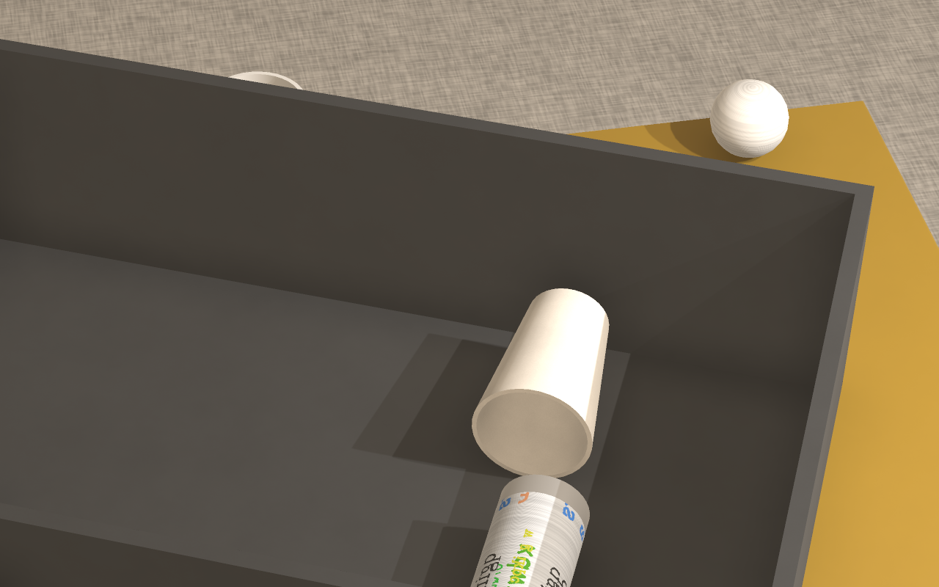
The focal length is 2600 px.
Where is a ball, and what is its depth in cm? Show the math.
Location: (749, 118)
Opposite edges: (721, 90), (776, 145)
Size in the image = √((776 - 721)² + (145 - 90)²) = 78 px
True size ≈ 5.6 cm
Depth = focal length · true size / size in the image = 2600 · 5.6 / 78 = 186.7 cm
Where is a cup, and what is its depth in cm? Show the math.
Location: (552, 369)
Opposite edges: (526, 474), (552, 289)
Size in the image = √((552 - 526)² + (474 - 289)²) = 187 px
True size ≈ 12.3 cm
Depth = focal length · true size / size in the image = 2600 · 12.3 / 187 = 171.0 cm
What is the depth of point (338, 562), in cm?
159.1
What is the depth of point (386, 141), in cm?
166.5
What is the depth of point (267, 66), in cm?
321.4
